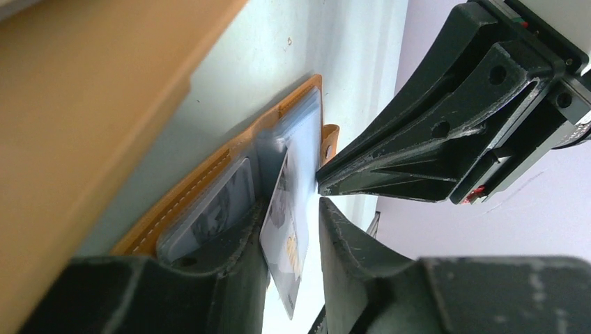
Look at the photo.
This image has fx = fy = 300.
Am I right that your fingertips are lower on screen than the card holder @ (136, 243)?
no

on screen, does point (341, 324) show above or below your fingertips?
below

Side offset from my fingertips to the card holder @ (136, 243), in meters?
left by 0.042

